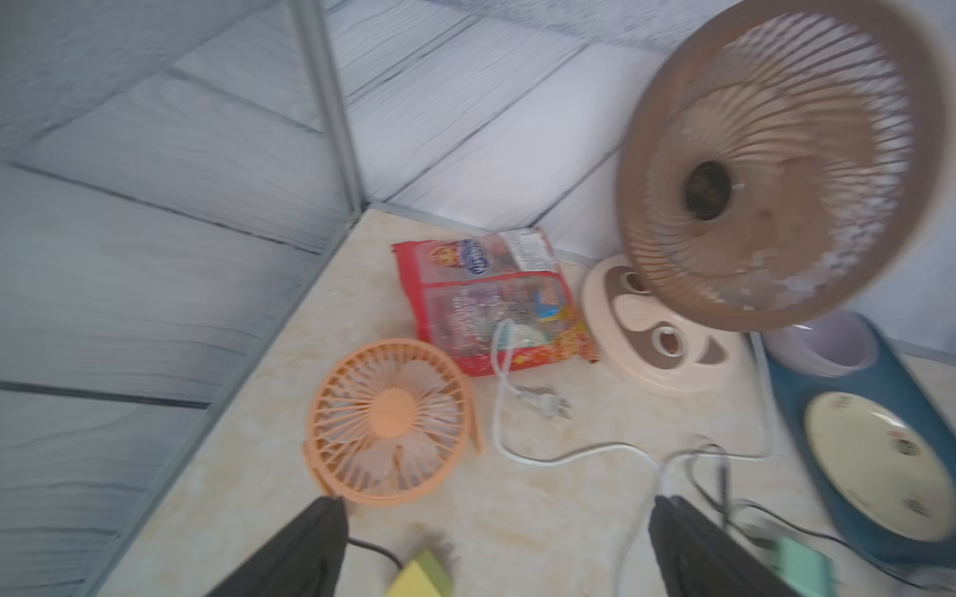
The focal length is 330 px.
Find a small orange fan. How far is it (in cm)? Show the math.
Pixel: (387, 419)
Opposite edges: (338, 362), (436, 485)
Size in the image = √((436 - 338)² + (485 - 362)²) = 157 px
True size ≈ 12.4 cm
Depth = focal length · true size / size in the image = 330 · 12.4 / 157 = 26.1 cm
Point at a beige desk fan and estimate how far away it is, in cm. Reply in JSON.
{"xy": [776, 170], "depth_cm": 27.9}
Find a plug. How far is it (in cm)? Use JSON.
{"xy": [547, 406], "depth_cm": 37.2}
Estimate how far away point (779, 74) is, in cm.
25.6
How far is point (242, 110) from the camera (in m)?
0.35
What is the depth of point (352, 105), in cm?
45.5
